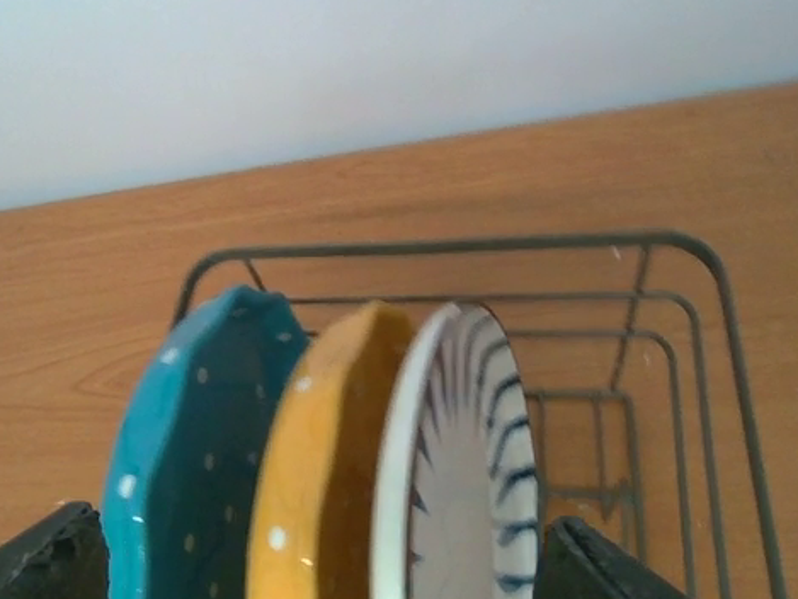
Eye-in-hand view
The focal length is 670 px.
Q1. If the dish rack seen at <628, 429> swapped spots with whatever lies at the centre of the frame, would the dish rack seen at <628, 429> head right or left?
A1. left

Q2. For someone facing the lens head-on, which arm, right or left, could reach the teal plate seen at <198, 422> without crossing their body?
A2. right

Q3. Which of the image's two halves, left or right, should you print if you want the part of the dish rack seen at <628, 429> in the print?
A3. right

